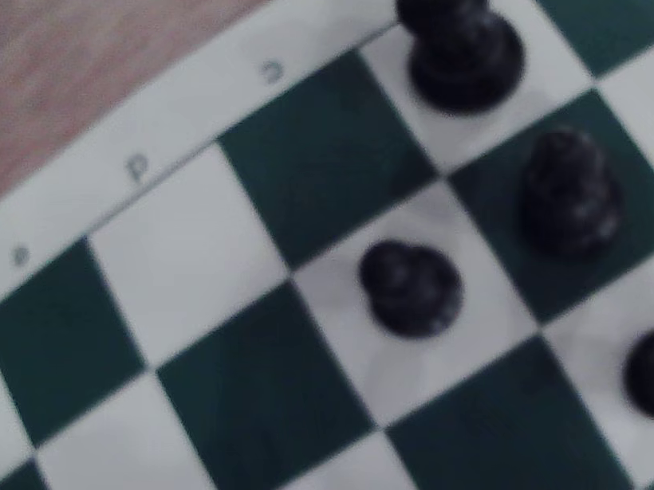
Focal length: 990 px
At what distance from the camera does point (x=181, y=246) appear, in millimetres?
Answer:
It's roughly 214 mm from the lens.
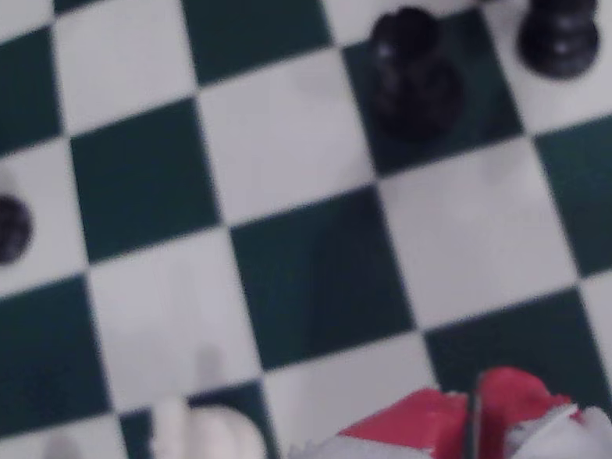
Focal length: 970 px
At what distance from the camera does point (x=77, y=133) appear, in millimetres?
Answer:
It's roughly 244 mm from the lens.
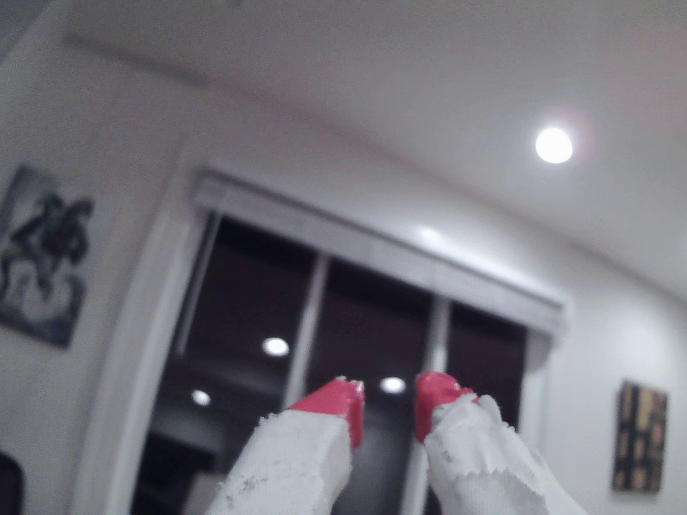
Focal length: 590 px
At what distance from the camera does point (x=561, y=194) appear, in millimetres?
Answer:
It's roughly 1802 mm from the lens.
